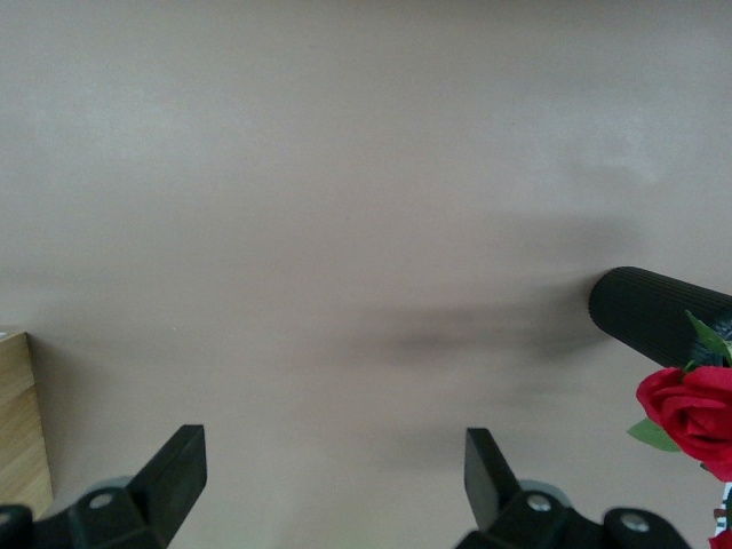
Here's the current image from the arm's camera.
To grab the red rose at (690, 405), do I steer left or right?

right

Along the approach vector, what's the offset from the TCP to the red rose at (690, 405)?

~120 mm

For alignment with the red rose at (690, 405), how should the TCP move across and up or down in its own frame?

right 225 mm; down 40 mm

